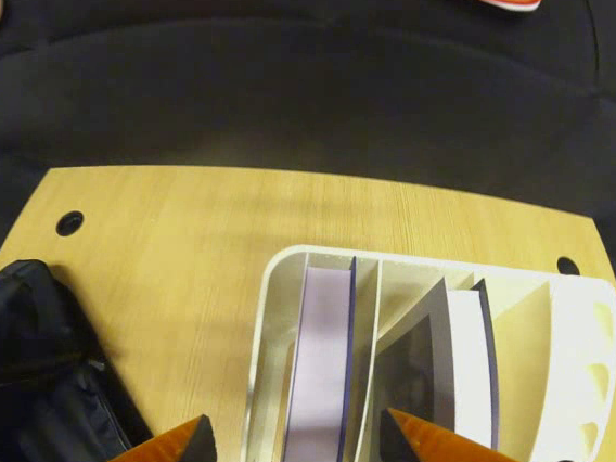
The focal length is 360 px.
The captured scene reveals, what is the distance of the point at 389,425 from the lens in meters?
0.131

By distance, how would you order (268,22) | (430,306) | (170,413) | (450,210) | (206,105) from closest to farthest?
(430,306), (268,22), (170,413), (206,105), (450,210)

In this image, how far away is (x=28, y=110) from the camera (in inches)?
14.12

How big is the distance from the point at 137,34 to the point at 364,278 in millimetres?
349

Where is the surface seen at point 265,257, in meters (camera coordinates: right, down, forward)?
(-0.055, 0.039, 0.449)

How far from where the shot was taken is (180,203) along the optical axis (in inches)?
19.70

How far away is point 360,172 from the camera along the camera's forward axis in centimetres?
53.0

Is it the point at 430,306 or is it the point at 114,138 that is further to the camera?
the point at 114,138

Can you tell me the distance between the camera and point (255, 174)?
1.782 feet

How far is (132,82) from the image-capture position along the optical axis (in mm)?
345

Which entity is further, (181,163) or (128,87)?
(181,163)

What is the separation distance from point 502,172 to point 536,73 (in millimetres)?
221

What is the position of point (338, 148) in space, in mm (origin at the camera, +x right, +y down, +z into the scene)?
(44, -132, 474)

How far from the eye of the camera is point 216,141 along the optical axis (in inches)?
18.60

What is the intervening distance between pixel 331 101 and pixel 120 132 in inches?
12.07

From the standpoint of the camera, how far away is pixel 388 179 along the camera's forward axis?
0.537 meters

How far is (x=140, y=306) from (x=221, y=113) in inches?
11.65
